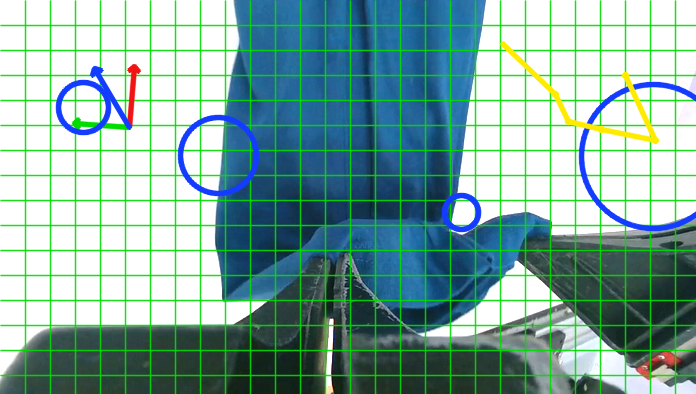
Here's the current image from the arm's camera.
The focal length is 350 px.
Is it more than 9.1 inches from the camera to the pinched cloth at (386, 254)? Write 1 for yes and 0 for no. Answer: 0
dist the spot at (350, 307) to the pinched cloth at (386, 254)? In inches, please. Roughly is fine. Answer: about 3 inches
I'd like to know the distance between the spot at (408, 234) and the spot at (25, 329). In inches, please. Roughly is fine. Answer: about 8 inches
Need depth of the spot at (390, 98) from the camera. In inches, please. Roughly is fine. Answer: about 10 inches
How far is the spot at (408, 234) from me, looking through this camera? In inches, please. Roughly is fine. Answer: about 7 inches
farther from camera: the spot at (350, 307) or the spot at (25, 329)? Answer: the spot at (25, 329)
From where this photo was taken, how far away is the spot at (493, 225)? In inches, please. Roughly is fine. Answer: about 8 inches
